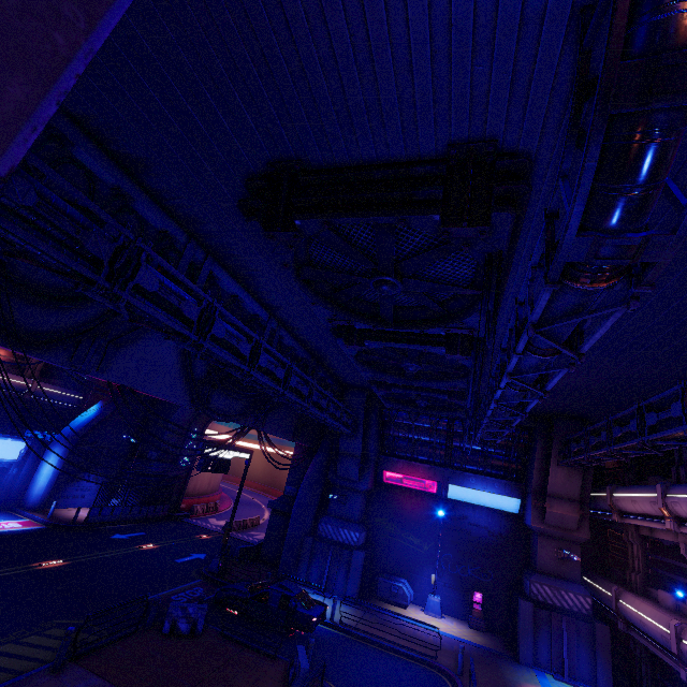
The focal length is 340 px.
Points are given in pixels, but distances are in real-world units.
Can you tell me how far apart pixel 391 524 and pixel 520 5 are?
27.0 m

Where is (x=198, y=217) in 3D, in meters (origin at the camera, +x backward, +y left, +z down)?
(-9.16, 3.88, -3.36)

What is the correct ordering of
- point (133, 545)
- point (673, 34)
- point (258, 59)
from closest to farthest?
point (673, 34), point (258, 59), point (133, 545)

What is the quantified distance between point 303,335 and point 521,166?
11917mm

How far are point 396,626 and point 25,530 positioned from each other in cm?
2304

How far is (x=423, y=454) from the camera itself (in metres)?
25.3

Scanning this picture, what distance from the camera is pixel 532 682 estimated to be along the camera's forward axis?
15930 millimetres

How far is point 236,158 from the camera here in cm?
700

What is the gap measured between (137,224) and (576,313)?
10557 mm

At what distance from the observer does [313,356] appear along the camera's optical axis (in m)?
19.0

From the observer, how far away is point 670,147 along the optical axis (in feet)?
10.3

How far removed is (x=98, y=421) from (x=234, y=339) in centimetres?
2618

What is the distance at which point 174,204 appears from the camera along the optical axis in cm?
884

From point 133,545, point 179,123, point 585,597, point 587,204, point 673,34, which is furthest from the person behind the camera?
point 133,545

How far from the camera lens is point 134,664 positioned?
11.3 meters

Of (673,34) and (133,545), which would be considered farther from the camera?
(133,545)

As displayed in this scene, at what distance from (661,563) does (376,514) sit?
15.8 metres

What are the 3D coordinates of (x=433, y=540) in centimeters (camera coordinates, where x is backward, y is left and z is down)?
(-2383, -622, 1366)

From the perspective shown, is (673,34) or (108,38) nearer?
(673,34)

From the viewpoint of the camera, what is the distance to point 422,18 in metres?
4.30

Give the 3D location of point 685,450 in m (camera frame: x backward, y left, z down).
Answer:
(-13.95, -13.89, 4.34)

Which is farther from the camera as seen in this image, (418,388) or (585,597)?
(585,597)

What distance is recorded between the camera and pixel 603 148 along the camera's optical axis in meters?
3.37
